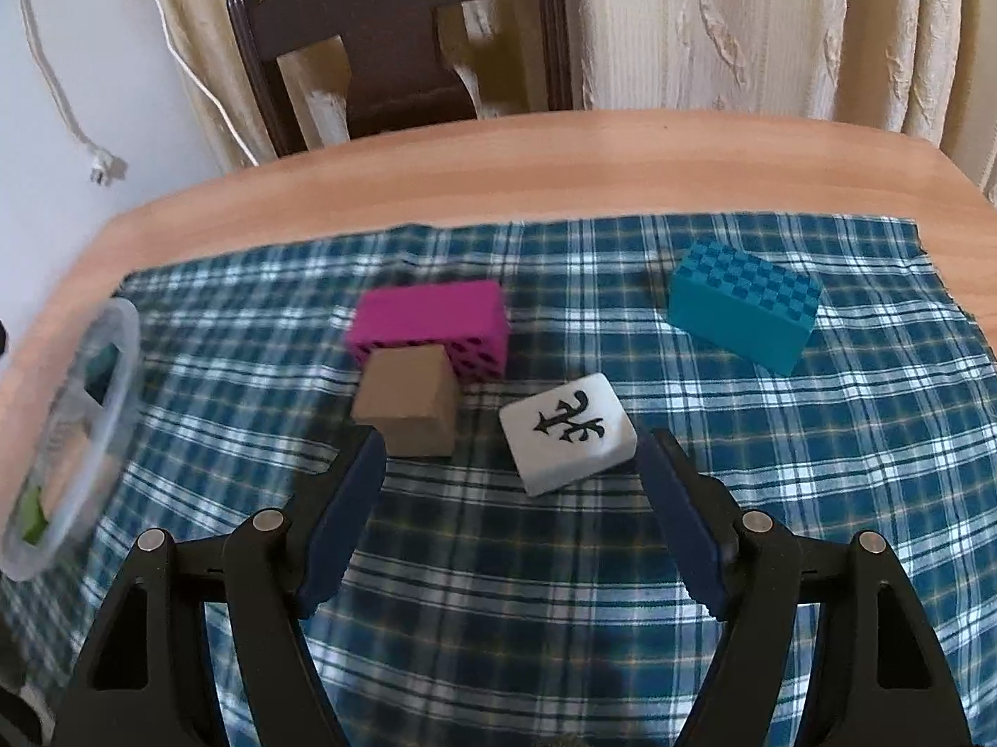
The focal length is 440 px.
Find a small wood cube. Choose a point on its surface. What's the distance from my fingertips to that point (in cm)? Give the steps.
Where the fingertips would meet: at (514, 437), depth ≈ 12.9 cm
Small wood cube: at (408, 388), depth ≈ 14.1 cm
Ahead = object depth - fingertip depth = 14.1 - 12.9 = 1.2 cm
Right of the fingertips ≈ -3.5 cm
Down from the fingertips ≈ -1.3 cm
Distance = sqrt(ahead^2 + right^2 + down^2) = sqrt(1.2^2 + (-3.5)^2 + (-1.3)^2) = 3.9 cm
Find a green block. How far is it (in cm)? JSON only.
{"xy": [730, 299], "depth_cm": 14.7}
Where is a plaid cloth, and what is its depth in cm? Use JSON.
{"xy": [491, 622], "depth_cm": 10.9}
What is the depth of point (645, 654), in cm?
9.4
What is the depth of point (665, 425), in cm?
14.7
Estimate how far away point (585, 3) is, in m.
0.343
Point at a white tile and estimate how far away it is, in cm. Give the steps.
Position in the image: (558, 445)
Edges: (512, 453), (624, 412)
Apparent size = sqrt((624 - 512)^2 + (453 - 412)^2) = 119 px
True size ≈ 3.8 cm
Distance = focal length * true size / apparent size = 440 * 3.8 / 119 = 14.1 cm
